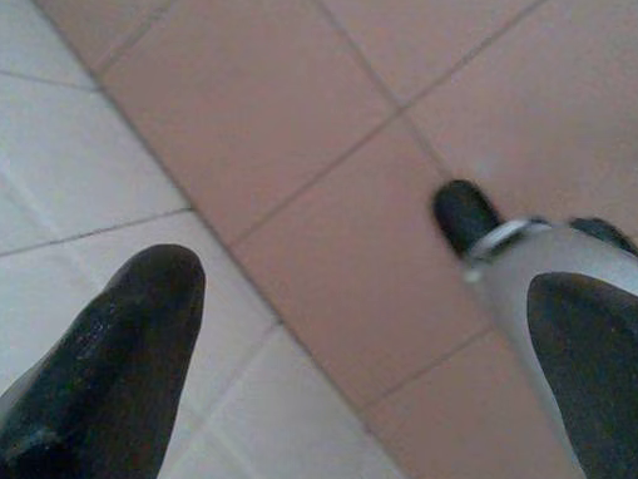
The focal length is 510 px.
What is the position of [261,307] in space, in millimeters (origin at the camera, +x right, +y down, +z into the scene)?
(-81, 97, 725)

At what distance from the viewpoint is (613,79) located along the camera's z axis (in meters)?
0.590

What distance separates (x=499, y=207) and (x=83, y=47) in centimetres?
59.4

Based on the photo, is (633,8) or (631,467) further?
(633,8)

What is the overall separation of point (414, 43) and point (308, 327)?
0.395m

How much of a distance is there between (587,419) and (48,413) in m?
0.078

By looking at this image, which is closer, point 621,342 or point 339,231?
point 621,342

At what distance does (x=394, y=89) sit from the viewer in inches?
24.95

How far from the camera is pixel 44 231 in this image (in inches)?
17.28

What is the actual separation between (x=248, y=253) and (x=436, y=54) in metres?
0.354

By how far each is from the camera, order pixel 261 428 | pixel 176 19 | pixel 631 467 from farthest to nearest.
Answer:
pixel 176 19 > pixel 261 428 > pixel 631 467

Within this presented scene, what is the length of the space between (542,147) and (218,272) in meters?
0.442

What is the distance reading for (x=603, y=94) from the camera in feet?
1.952

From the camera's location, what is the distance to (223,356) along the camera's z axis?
0.568 metres

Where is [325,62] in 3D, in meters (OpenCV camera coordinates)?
(0.008, -0.223, 0.645)

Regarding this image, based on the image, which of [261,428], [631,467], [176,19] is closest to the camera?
[631,467]

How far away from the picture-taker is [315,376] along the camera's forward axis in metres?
0.724

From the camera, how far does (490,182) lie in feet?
2.099

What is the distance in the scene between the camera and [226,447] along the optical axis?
468 mm

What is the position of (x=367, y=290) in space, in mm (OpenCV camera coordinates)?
(66, 69, 689)

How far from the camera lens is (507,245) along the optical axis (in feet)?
1.129

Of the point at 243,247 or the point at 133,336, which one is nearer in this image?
the point at 133,336

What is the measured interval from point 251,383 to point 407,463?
0.965 ft
